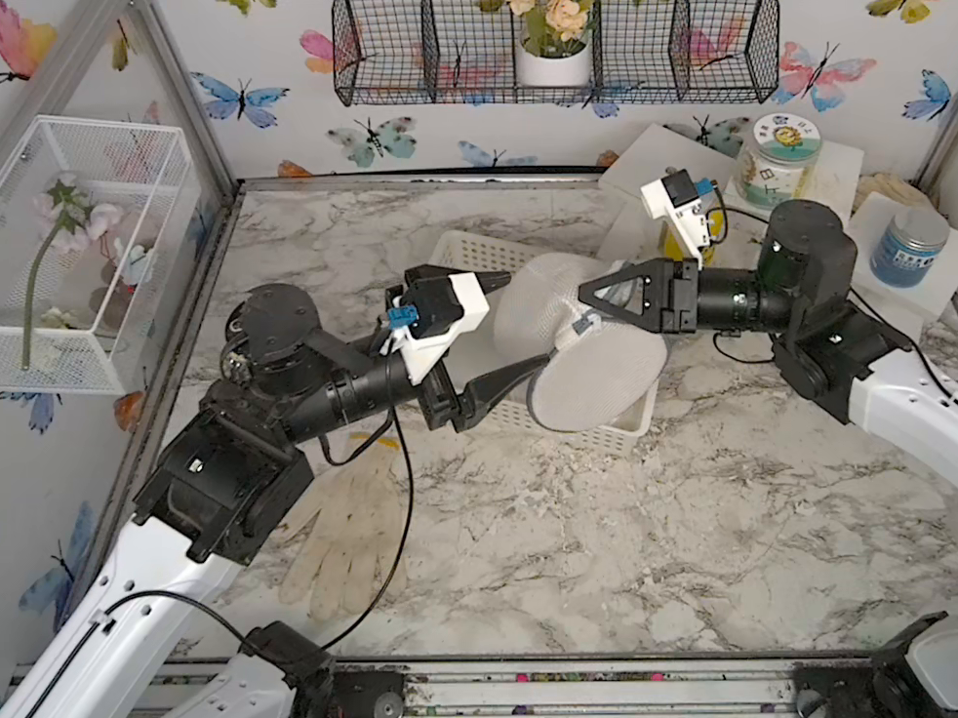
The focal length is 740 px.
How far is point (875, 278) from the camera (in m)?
0.91
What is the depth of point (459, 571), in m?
0.85
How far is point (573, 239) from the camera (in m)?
1.17
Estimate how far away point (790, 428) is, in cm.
95.7
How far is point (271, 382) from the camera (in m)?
0.46
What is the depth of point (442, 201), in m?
1.23
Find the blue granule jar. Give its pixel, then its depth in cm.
(901, 256), 86.2 cm
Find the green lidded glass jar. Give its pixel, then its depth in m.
(784, 143), 0.836 m
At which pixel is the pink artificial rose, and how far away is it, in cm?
(66, 218), 75.6 cm
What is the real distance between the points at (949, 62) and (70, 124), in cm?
115.4
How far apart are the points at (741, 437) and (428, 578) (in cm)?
42.6
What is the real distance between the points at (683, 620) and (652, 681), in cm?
7.0
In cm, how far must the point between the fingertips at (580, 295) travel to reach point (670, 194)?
12.2
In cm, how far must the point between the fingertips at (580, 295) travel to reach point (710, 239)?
12.9
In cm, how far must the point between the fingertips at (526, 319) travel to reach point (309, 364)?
18.2
